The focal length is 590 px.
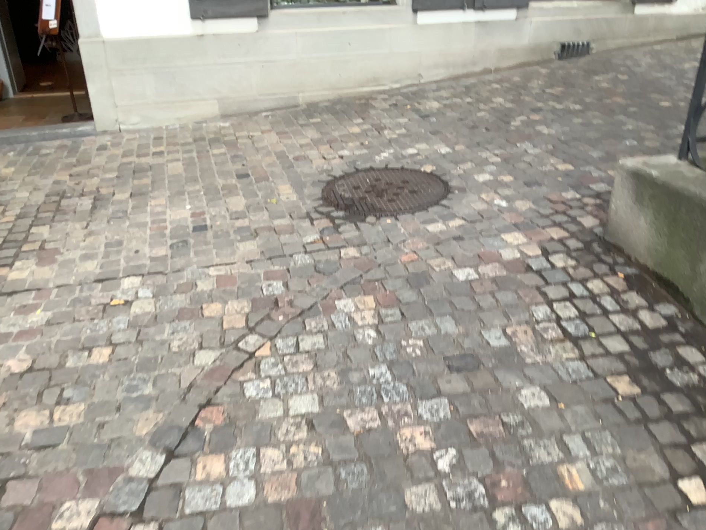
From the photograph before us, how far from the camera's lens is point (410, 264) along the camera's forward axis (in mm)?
2685

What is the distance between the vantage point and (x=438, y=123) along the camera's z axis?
4519mm

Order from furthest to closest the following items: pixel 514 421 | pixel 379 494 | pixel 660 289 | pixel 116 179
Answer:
1. pixel 116 179
2. pixel 660 289
3. pixel 514 421
4. pixel 379 494

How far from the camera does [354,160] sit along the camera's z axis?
3.91 m

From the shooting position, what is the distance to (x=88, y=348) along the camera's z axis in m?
2.21

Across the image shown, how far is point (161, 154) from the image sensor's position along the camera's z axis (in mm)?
4221

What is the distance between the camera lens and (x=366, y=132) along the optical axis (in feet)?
14.6

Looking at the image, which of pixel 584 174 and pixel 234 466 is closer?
pixel 234 466

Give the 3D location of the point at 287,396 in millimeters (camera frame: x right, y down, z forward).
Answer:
(-218, 435, 1969)

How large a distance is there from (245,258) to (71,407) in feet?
3.46

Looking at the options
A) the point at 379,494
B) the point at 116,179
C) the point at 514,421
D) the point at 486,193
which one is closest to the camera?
the point at 379,494

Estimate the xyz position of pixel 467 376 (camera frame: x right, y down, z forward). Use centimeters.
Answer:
(39, 38, 204)

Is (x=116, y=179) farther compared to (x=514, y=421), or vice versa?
(x=116, y=179)

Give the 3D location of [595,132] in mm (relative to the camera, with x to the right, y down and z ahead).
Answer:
(1651, -901, 4058)

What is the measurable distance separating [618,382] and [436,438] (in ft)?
2.26

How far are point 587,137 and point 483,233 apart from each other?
1.58 m

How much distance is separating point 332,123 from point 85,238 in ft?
7.50

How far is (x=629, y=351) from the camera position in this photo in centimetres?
216

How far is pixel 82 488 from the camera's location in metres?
1.64

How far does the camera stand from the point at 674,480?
1668 mm

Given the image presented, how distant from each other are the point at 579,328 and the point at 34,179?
11.4ft

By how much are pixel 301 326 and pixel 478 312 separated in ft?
2.30

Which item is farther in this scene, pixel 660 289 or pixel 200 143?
pixel 200 143
